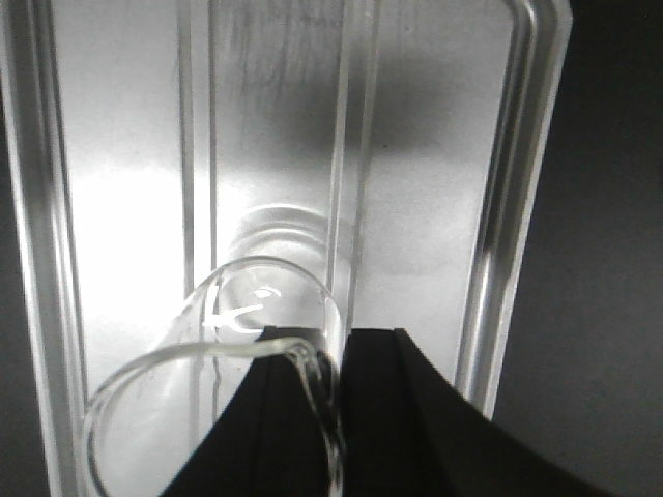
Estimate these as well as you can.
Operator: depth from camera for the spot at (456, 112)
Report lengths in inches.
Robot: Roughly 5.9 in.
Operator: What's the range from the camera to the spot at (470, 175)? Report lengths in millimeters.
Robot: Estimated at 155 mm.
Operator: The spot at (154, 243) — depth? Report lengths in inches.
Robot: Estimated at 6.5 in.
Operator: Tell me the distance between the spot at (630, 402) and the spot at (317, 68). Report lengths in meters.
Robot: Roughly 0.154 m.
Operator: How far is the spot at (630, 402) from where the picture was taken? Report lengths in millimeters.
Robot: Depth: 179 mm.
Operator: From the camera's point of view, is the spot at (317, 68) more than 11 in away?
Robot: no
